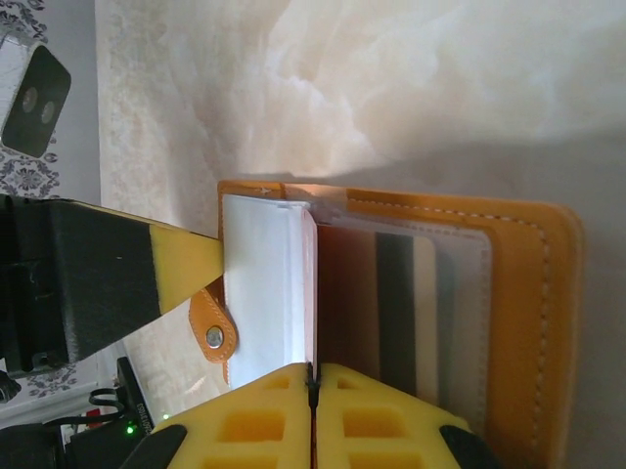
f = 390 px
From the camera's viewpoint, the closer of the surface at (327, 184) and the surface at (610, 27) is the surface at (610, 27).
Out of the surface at (249, 295) and the surface at (118, 415), closest to the camera is the surface at (249, 295).
From the lens, the surface at (80, 378) is about 0.682 meters away.
Between the surface at (118, 415) and the surface at (235, 358), the distance is 0.299 meters.
The camera is separated from the surface at (235, 358) by 0.177 meters.
